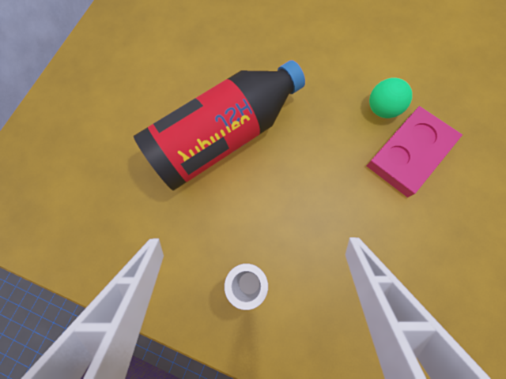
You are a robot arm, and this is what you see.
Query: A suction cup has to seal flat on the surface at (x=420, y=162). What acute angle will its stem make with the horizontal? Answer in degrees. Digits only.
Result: 90
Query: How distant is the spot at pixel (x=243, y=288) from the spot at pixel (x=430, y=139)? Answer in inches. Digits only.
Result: 9
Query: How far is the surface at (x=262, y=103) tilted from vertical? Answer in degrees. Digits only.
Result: 50
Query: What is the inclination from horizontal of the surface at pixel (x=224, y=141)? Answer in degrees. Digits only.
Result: 63
